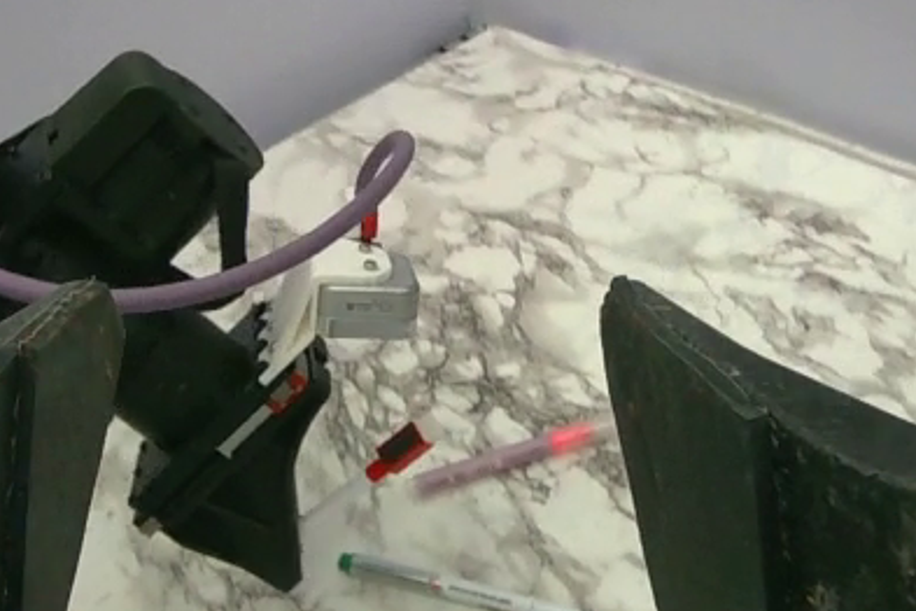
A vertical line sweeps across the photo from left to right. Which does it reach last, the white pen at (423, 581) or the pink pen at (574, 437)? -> the pink pen
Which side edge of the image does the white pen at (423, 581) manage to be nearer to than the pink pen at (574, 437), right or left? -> left
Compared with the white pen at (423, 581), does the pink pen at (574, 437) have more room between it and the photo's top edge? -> no
